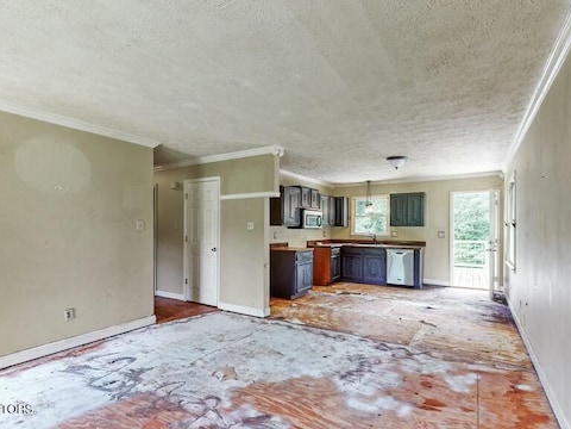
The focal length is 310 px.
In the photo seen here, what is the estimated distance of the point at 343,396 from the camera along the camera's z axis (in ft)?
7.93

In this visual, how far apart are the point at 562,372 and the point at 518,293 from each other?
7.26 feet

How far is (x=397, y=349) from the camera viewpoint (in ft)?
10.7

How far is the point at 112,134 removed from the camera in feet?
13.3

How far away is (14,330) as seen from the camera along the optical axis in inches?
130

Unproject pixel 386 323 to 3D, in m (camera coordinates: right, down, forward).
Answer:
(1.38, 1.48, 4.14)

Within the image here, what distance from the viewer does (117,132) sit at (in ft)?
13.3

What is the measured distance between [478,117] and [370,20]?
6.67 feet

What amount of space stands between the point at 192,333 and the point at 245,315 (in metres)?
0.91

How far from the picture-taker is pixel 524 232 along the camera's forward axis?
3.13 m

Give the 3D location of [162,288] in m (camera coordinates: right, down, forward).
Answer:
(-2.21, 1.36, 6.07)

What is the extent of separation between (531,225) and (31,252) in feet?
16.0

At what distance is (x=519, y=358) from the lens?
2.89m

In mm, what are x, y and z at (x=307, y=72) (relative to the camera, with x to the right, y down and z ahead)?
(172, -1036, 2283)

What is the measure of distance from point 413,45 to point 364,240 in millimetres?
6255

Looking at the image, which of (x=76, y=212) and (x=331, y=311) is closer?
(x=76, y=212)

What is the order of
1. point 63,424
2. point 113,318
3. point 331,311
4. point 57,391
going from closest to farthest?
point 63,424
point 57,391
point 113,318
point 331,311

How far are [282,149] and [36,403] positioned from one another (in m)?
3.58

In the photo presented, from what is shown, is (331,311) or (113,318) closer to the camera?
(113,318)

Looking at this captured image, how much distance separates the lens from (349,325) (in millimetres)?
4106

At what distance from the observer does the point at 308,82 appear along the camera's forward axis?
8.04 feet

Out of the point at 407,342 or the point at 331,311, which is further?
the point at 331,311

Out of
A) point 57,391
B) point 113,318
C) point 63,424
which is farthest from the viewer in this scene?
point 113,318
